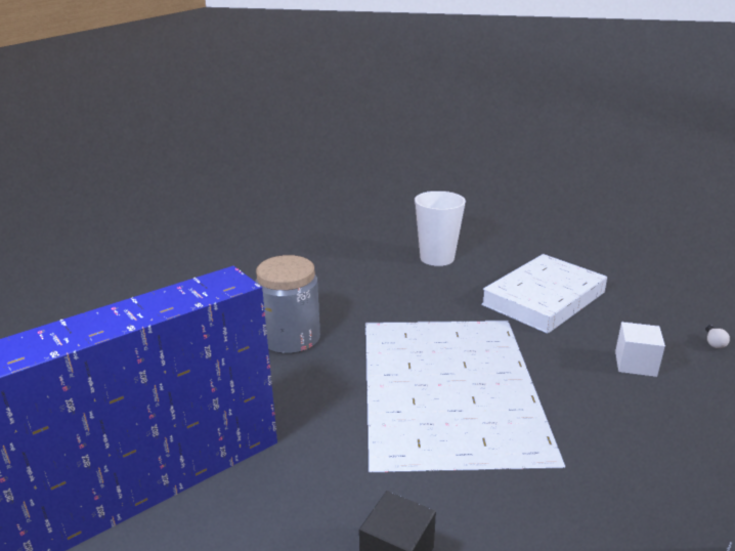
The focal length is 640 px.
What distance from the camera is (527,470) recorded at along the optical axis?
67.5 cm

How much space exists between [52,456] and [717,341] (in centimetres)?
80.9

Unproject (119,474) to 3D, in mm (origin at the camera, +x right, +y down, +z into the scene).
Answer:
(-231, 185, 599)

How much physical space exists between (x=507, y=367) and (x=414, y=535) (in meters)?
0.345

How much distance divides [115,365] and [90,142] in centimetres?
140.7

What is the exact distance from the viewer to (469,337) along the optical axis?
2.962 ft

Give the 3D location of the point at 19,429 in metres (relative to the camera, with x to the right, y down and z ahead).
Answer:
(-0.281, 0.125, 0.523)

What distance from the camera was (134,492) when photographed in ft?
2.025

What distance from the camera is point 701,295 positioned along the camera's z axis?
1004 millimetres

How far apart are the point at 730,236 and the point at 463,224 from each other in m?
0.507

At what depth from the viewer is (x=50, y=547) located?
1.908 ft

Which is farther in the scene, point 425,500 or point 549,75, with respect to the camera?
point 549,75

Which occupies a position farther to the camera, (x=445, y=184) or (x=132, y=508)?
(x=445, y=184)

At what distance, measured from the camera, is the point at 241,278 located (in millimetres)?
639

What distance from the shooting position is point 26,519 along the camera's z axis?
556 mm

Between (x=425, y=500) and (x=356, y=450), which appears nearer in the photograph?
(x=425, y=500)

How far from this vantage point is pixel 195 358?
605 millimetres
